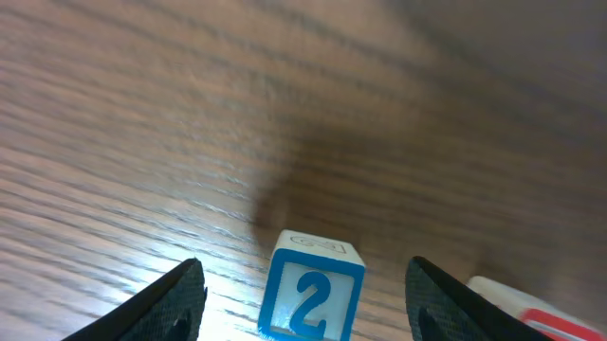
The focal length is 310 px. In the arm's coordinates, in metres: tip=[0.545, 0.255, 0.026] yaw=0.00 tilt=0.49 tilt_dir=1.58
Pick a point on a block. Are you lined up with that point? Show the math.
Block: at (317, 265)
Where the gripper would land: (300, 282)
Gap right in the picture ≈ 0.005 m
Gap up in the picture ≈ 0.006 m
Picture right, in the arm's axes = (cos(yaw), sin(yaw)) = (cos(0.00), sin(0.00)) = (1.000, 0.000)
Picture up, in the arm's axes = (-sin(yaw), cos(yaw)) = (0.000, 1.000)
Move = gap right × picture right + gap up × picture up = 0.005 × (1.000, 0.000) + 0.006 × (0.000, 1.000) = (0.005, 0.006) m
Target = tip + move = (0.545, 0.255) + (0.005, 0.006) = (0.550, 0.261) m
Distance to move = √(0.005² + 0.006²) = 0.008 m
Lined up (within 0.02 m)? 0.008 < 0.02, so yes
